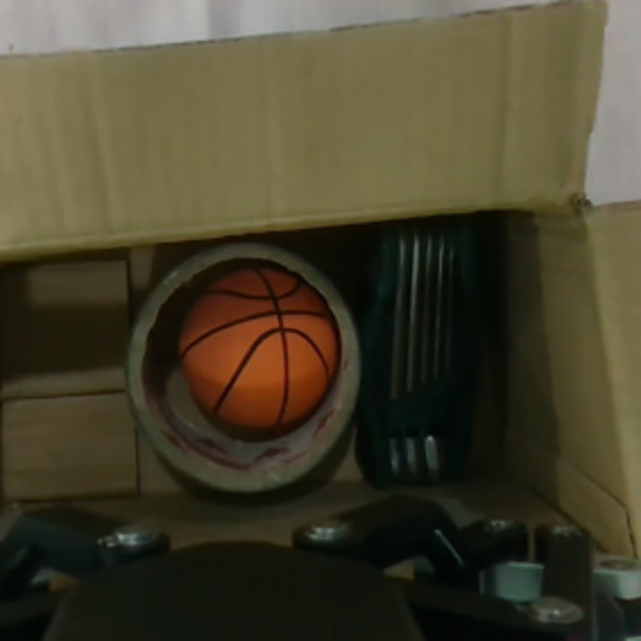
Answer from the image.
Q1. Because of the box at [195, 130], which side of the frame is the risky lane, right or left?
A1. left

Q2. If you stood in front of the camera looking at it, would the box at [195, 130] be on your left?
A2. no

